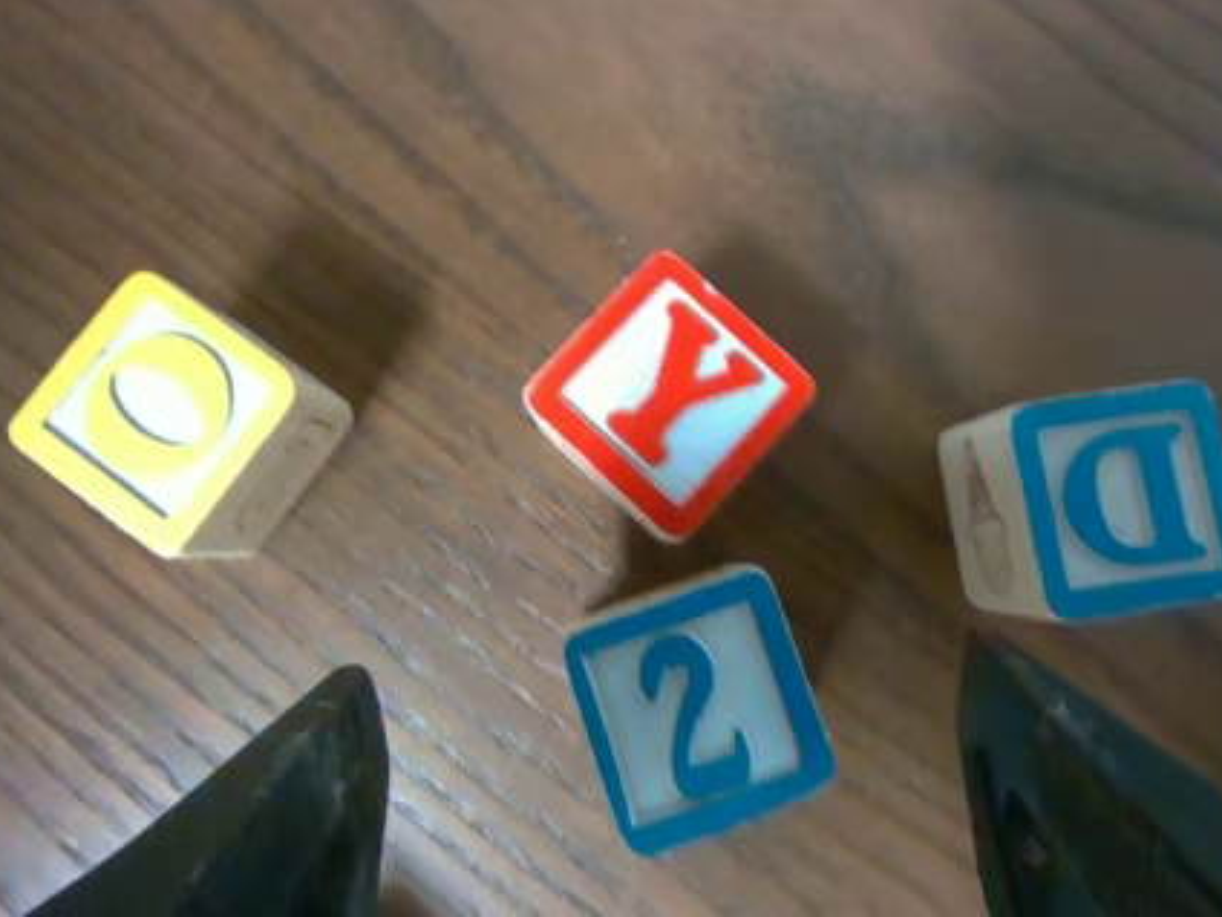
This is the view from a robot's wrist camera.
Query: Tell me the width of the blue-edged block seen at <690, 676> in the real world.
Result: 2.9 cm
